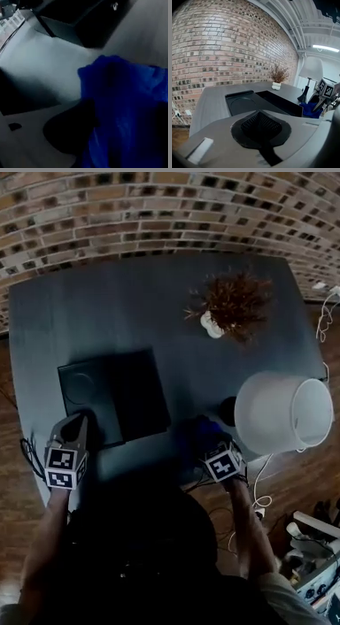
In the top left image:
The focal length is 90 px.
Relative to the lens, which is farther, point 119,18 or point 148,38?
point 119,18

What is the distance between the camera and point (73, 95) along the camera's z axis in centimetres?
16.2

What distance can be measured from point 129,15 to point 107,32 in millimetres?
81

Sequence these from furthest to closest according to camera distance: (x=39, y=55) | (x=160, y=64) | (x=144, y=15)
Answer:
1. (x=39, y=55)
2. (x=144, y=15)
3. (x=160, y=64)

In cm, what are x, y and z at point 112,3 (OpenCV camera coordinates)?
(4.8, -17.6, 15.5)

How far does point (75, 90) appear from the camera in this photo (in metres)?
0.164

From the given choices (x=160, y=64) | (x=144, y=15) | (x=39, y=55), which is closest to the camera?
(x=160, y=64)

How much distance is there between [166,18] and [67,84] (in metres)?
0.262

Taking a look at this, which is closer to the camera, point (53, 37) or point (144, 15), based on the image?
point (144, 15)

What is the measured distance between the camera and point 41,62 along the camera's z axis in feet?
0.731

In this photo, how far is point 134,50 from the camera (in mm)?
140

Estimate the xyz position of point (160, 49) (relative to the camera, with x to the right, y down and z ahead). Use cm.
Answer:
(12.8, -5.5, 11.7)

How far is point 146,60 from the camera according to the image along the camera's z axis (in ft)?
0.411

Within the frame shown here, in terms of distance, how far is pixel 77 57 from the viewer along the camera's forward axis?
7.22 inches

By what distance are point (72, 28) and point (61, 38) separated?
98 millimetres

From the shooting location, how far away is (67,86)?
0.172 metres

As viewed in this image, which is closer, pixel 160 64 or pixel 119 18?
pixel 160 64

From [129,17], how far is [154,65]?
14.0 centimetres

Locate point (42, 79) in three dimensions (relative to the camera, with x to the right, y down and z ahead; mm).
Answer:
(-85, -6, 204)

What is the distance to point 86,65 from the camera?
17.1 centimetres

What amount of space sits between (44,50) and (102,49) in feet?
0.483

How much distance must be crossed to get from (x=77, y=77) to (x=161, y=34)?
0.182 meters

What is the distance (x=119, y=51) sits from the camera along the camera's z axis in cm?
15.2
